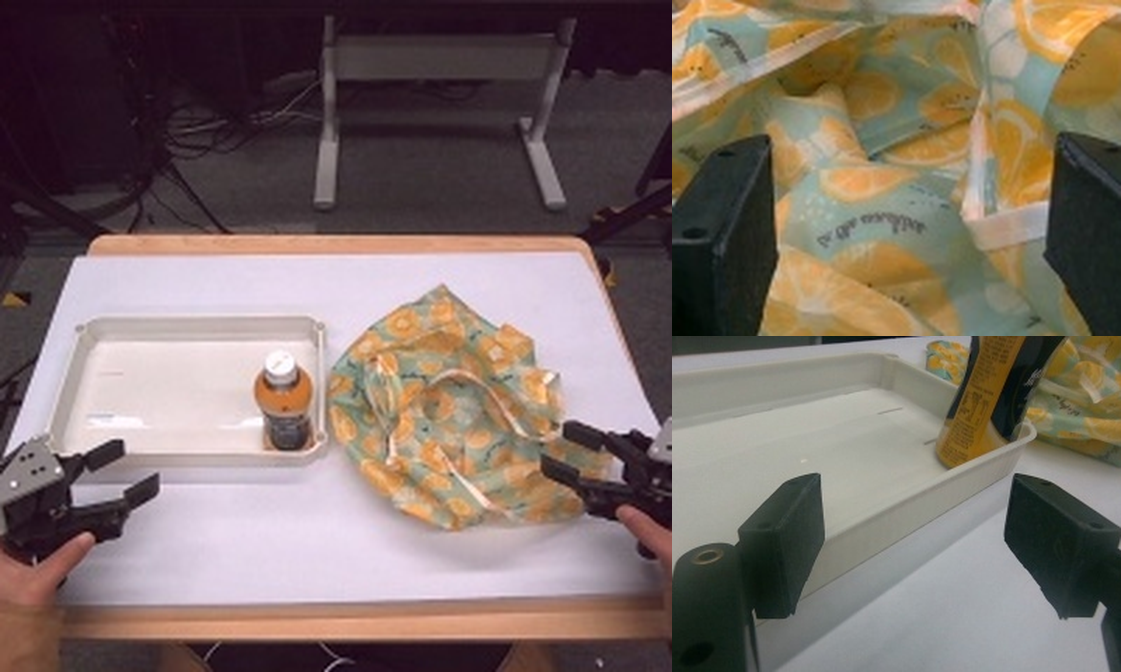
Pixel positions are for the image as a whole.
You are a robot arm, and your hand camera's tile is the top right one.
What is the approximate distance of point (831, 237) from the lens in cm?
18.2

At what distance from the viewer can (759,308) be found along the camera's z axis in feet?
0.292

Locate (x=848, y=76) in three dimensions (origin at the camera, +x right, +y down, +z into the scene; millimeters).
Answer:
(-24, -45, 284)

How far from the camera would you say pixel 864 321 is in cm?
13.5

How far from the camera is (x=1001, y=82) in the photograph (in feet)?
0.460

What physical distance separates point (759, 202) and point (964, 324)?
101mm

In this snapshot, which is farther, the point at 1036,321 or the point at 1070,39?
the point at 1036,321

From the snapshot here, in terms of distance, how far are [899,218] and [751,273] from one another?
9.6cm

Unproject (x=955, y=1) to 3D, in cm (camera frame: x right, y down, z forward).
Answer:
(2.4, -6.7, 23.4)

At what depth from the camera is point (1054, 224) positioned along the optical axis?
9.9cm

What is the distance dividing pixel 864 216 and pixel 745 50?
82 mm

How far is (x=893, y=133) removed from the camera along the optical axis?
27.6cm

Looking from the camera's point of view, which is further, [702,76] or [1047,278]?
[702,76]

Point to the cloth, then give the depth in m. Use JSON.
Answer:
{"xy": [899, 71], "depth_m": 0.285}

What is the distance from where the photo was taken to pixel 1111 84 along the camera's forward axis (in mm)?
171

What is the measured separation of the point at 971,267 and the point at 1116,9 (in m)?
0.083

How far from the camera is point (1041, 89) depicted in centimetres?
13.0

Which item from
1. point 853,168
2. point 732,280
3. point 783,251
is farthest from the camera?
point 853,168
